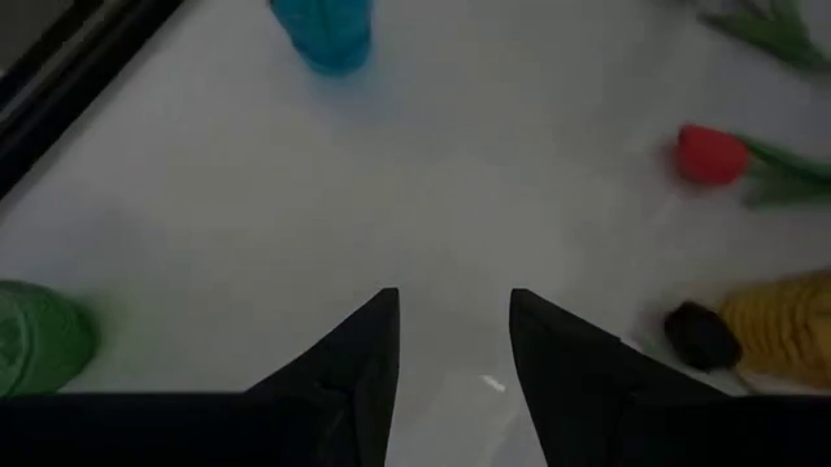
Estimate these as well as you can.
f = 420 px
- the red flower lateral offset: 18.4 centimeters to the right
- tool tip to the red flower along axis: 18.3 centimeters
